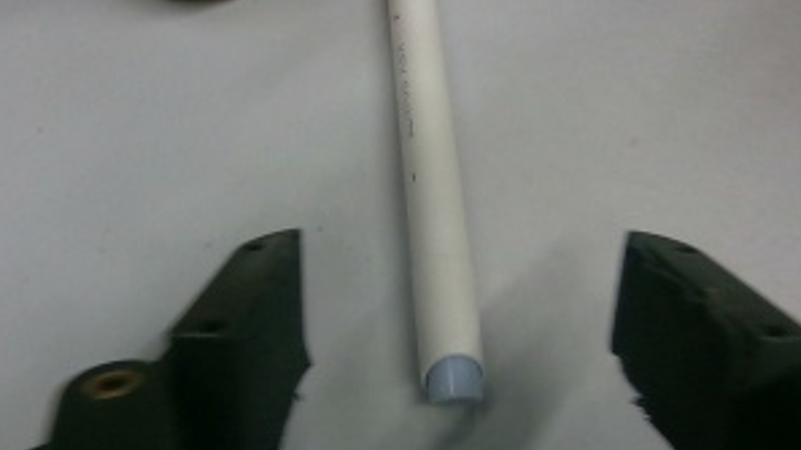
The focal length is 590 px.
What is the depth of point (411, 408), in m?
0.12
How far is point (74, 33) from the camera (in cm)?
15.0
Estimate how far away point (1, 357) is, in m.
0.12
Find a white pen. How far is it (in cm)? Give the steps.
Position in the image: (432, 219)
Edges: (403, 169), (457, 164)
Apparent size = sqrt((457 - 403)**2 + (169 - 164)**2) = 54 px
Real size ~ 1.2 cm
Distance = focal length * real size / apparent size = 590 * 1.2 / 54 = 13.1 cm
